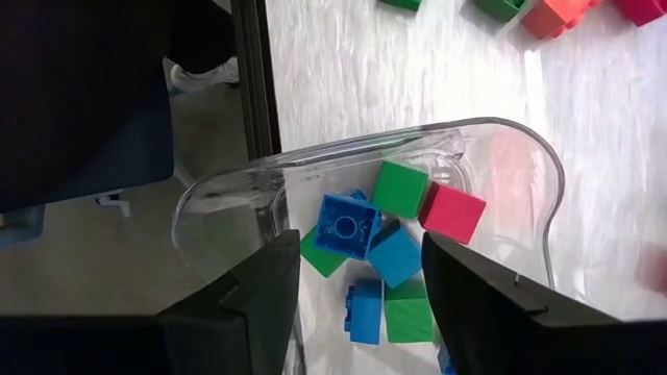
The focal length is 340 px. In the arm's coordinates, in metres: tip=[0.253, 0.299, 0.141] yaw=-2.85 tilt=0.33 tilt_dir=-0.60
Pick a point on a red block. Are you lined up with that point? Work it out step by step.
Red block: pixel (452, 208)
Where the gripper would land: (386, 200)
Error right in the picture ≈ 0.041 m
Error up in the picture ≈ -0.006 m
Picture right, in the arm's axes = (cos(yaw), sin(yaw)) = (cos(-2.85), sin(-2.85)) = (-0.958, -0.287)
Picture up, in the arm's axes = (-sin(yaw), cos(yaw)) = (0.287, -0.958)
Move = error right × picture right + error up × picture up = 0.041 × (-0.958, -0.287) + (-0.006) × (0.287, -0.958) = (-0.041, -0.006) m
Target = tip + move = (0.253, 0.299) + (-0.041, -0.006) = (0.212, 0.293) m
Distance to move = √((-0.041)² + (-0.006)²) = 0.041 m
Lined up (within 0.02 m)? 0.041 ≥ 0.02, so no
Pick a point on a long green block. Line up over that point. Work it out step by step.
Long green block: pixel (401, 182)
Where the gripper would land: (386, 200)
Error right in the picture ≈ 0.009 m
Error up in the picture ≈ 0.011 m
Picture right, in the arm's axes = (cos(yaw), sin(yaw)) = (cos(-2.85), sin(-2.85)) = (-0.958, -0.287)
Picture up, in the arm's axes = (-sin(yaw), cos(yaw)) = (0.287, -0.958)
Move = error right × picture right + error up × picture up = 0.009 × (-0.958, -0.287) + 0.011 × (0.287, -0.958) = (-0.005, -0.013) m
Target = tip + move = (0.253, 0.299) + (-0.005, -0.013) = (0.248, 0.286) m
Distance to move = √((-0.005)² + (-0.013)²) = 0.014 m
Already lined up (within 0.02 m)? 0.014 < 0.02, so yes
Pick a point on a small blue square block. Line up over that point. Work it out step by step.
Small blue square block: pixel (365, 293)
Where the gripper would land: (386, 200)
Error right in the picture ≈ -0.013 m
Error up in the picture ≈ -0.065 m
Picture right, in the arm's axes = (cos(yaw), sin(yaw)) = (cos(-2.85), sin(-2.85)) = (-0.958, -0.287)
Picture up, in the arm's axes = (-sin(yaw), cos(yaw)) = (0.287, -0.958)
Move = error right × picture right + error up × picture up = -0.013 × (-0.958, -0.287) + (-0.065) × (0.287, -0.958) = (-0.006, 0.066) m
Target = tip + move = (0.253, 0.299) + (-0.006, 0.066) = (0.247, 0.365) m
Distance to move = √((-0.006)² + 0.066²) = 0.066 m
Already lined up (within 0.02 m)? 0.066 ≥ 0.02, so no
